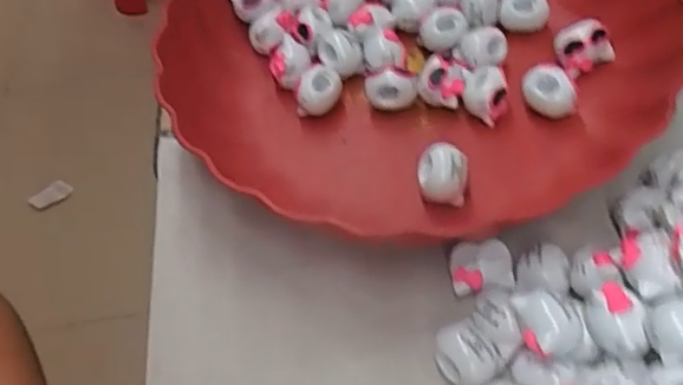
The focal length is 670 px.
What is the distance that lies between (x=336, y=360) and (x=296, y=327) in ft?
0.08

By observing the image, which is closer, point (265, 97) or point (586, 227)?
point (586, 227)

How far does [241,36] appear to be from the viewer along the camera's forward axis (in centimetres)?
38.1

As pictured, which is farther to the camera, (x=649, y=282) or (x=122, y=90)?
(x=122, y=90)

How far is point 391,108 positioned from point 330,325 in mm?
116

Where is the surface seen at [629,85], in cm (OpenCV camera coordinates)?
(13.5, -5.0, 31.4)

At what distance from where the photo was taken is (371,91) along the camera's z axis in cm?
33.4

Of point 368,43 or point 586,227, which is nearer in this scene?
point 586,227

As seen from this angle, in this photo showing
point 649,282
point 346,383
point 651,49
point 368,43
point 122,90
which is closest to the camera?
point 649,282

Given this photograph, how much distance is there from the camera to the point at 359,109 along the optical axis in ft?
1.14

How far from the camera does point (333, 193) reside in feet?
1.05

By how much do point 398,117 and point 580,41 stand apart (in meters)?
0.10

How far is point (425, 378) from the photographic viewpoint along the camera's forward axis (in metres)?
0.27

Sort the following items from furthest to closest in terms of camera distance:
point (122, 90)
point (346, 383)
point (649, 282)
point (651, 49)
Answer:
1. point (122, 90)
2. point (651, 49)
3. point (346, 383)
4. point (649, 282)

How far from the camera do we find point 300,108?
34.5 cm

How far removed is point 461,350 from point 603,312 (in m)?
0.05

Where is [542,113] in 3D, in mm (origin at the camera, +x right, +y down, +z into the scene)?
(98, -38, 324)

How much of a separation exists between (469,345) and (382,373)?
4.0 cm

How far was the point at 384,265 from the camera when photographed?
297 mm

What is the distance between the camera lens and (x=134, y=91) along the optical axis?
196.3 cm

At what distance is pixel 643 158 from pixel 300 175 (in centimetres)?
15.9

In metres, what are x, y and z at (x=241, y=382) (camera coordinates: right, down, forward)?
(-0.042, 0.079, 0.279)

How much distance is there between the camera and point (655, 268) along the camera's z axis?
0.791 feet
